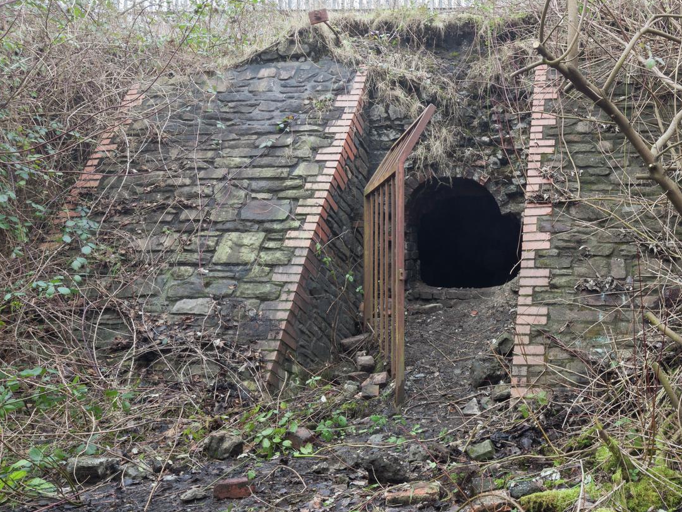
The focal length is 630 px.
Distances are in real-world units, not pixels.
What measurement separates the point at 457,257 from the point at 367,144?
4.30 meters

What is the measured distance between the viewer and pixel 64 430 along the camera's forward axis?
4.40m

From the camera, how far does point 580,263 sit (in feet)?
17.2

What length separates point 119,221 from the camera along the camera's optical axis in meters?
6.44

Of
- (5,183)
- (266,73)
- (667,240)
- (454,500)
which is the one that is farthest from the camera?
(266,73)

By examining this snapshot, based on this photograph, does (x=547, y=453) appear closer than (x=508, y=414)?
Yes

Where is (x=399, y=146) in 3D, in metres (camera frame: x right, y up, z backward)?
(0.60, 1.10, -6.31)

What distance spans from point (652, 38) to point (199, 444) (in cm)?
536

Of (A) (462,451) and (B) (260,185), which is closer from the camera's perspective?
(A) (462,451)

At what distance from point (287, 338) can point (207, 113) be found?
302cm

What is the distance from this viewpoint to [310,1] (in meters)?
11.5

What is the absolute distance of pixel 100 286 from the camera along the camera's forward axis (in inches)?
231

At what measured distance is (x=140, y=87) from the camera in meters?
7.43

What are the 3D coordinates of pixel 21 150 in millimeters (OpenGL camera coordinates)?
(-3103, 1028, -6364)

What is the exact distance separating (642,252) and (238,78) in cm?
496

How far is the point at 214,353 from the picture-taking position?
537 centimetres

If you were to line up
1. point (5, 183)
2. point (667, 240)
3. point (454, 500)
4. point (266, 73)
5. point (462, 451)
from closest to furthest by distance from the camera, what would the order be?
point (454, 500) < point (462, 451) < point (667, 240) < point (5, 183) < point (266, 73)

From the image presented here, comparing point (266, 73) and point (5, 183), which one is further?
point (266, 73)

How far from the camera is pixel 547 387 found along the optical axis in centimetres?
465

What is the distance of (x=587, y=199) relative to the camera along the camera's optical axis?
4218 mm

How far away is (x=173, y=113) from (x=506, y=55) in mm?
4017

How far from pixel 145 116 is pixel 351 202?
8.12 ft

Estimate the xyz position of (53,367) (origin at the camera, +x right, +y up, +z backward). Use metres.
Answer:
(-2.26, -0.88, -5.13)
